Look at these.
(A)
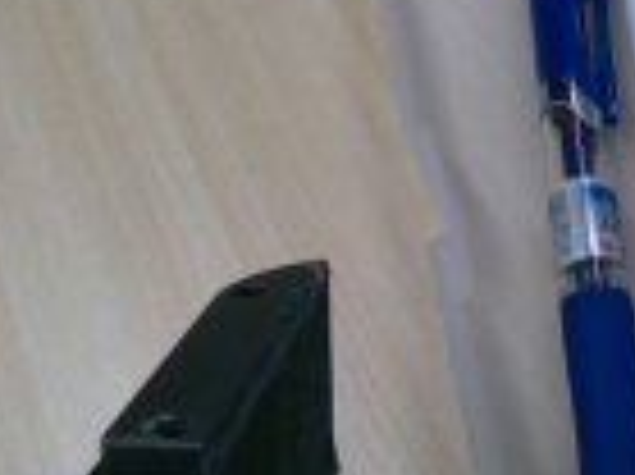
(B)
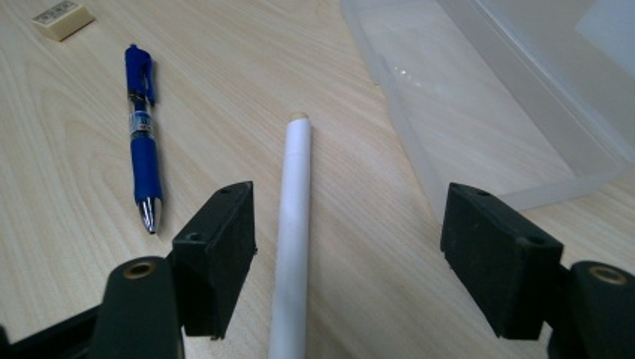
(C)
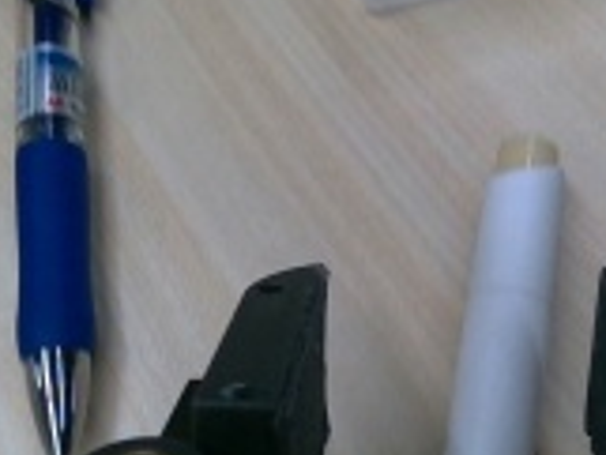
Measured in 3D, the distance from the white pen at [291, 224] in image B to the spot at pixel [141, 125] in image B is 10.3 centimeters.
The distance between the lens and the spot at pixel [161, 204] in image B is 15.0 centimeters.
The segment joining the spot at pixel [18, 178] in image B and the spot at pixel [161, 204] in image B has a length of 8.9 centimeters.
